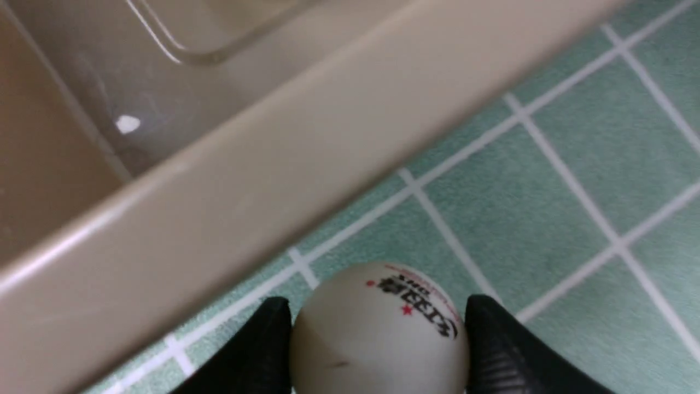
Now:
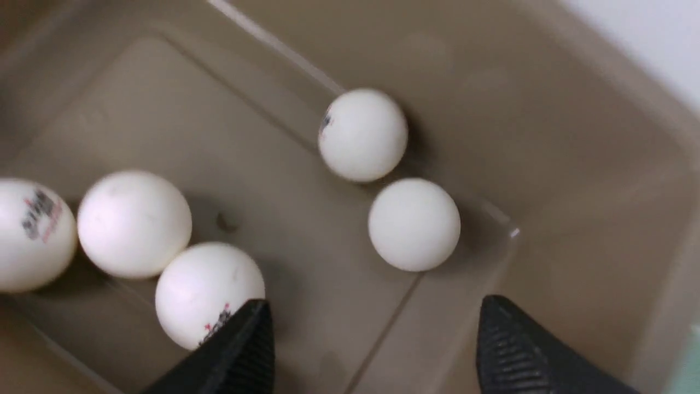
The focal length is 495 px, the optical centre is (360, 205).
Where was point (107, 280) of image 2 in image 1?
out of view
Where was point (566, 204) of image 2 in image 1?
out of view
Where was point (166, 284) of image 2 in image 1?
out of view
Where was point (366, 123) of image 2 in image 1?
out of view
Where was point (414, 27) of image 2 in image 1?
out of view
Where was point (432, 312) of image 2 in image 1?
out of view
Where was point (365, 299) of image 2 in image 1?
out of view
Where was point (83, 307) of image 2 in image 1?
out of view
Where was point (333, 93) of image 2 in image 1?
out of view
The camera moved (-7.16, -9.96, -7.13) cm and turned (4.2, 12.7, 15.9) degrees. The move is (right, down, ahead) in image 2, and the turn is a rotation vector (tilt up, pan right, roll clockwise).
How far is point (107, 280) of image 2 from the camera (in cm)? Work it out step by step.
Same point in image 1: out of view, so can't triangulate
Depth: about 19.5 cm
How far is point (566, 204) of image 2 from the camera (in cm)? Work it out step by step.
Same point in image 1: out of view, so can't triangulate
Depth: about 22.3 cm
